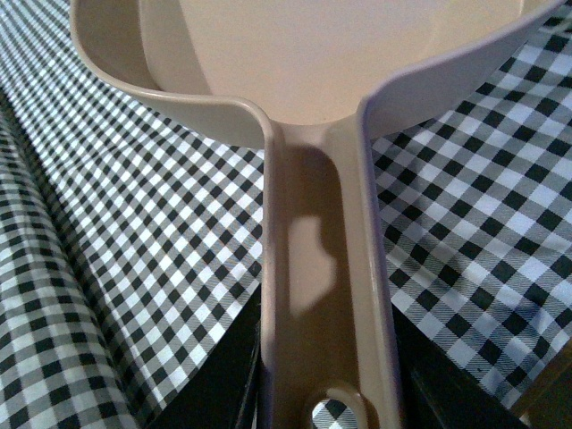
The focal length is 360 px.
more distant: the surface at (206,307) or the surface at (385,316):
surface at (206,307)
the surface at (48,179) / the surface at (206,307) distance (mm):
301
lens-to-surface at (55,381) distance (mm):
218
camera-to-surface at (180,289) distance (mm):
283
the surface at (425,169) or the surface at (292,273) in front:
surface at (292,273)
point-to-point distance the surface at (425,169)–the surface at (180,289) (mm):
204
3D dist the surface at (385,316) to the surface at (292,273) (mm):
32
